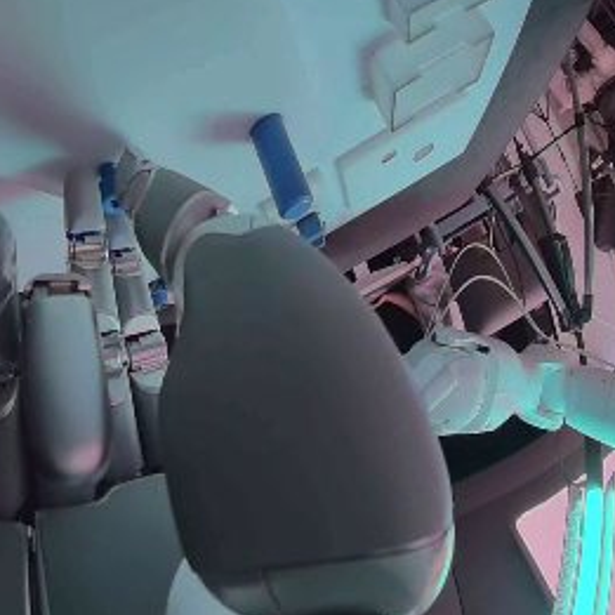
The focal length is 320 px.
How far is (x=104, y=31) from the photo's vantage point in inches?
2.57

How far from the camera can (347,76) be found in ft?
0.50

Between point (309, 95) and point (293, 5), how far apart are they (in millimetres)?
51

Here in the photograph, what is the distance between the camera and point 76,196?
0.10 m

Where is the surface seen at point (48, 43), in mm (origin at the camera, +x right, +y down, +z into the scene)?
(-69, -62, 56)

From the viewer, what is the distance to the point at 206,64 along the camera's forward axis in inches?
3.91

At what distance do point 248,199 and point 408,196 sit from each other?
0.964 ft

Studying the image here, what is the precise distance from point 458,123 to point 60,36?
0.31 meters

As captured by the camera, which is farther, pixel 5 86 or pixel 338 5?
pixel 338 5

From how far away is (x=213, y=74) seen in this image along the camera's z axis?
105mm

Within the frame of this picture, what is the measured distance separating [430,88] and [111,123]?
0.558ft

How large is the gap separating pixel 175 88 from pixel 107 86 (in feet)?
0.09

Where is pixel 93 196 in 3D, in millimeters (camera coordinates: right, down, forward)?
(-84, -36, 103)

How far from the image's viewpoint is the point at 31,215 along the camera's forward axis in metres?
0.11

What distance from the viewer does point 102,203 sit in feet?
0.35

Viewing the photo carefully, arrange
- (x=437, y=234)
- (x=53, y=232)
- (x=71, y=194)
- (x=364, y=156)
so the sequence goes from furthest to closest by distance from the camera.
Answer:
(x=437, y=234)
(x=364, y=156)
(x=53, y=232)
(x=71, y=194)

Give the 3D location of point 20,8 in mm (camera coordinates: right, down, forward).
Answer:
(-67, -64, 42)

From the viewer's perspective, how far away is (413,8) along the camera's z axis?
0.11m

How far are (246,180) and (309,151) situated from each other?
0.04 meters

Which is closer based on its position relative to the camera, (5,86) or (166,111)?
(5,86)

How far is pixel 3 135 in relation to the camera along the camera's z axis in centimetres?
6.6

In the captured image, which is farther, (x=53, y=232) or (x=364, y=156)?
(x=364, y=156)

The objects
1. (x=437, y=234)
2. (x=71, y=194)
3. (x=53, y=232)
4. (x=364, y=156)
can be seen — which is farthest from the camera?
(x=437, y=234)
